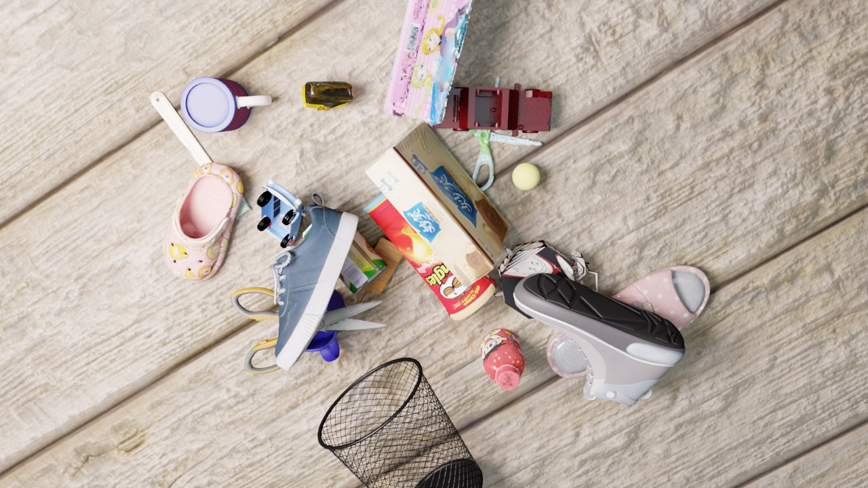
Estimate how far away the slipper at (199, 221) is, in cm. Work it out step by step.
Edges: (222, 164), (185, 279)
Physical size parallel to the image plane ~ 17.6 cm
Size in the image = sqrt((222 - 185)**2 + (279 - 164)**2) = 121 px
Focal length ~ 620 px
Distance from the camera = focal length * physical size / size in the image = 620 * 17.6 / 121 = 90.2 cm
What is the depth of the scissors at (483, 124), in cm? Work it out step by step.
Edges: (471, 175), (551, 109)
Physical size parallel to the image plane ~ 15.3 cm
Size in the image = sqrt((551 - 471)**2 + (175 - 109)**2) = 104 px
Distance from the camera = focal length * physical size / size in the image = 620 * 15.3 / 104 = 91.2 cm
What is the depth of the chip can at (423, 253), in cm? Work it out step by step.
Edges: (381, 193), (476, 310)
Physical size parallel to the image plane ~ 22.3 cm
Size in the image = sqrt((476 - 381)**2 + (310 - 193)**2) = 151 px
Distance from the camera = focal length * physical size / size in the image = 620 * 22.3 / 151 = 91.6 cm
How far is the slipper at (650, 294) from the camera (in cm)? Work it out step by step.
Edges: (546, 357), (708, 280)
Physical size parallel to the image plane ~ 27.6 cm
Size in the image = sqrt((708 - 546)**2 + (357 - 280)**2) = 179 px
Distance from the camera = focal length * physical size / size in the image = 620 * 27.6 / 179 = 95.6 cm
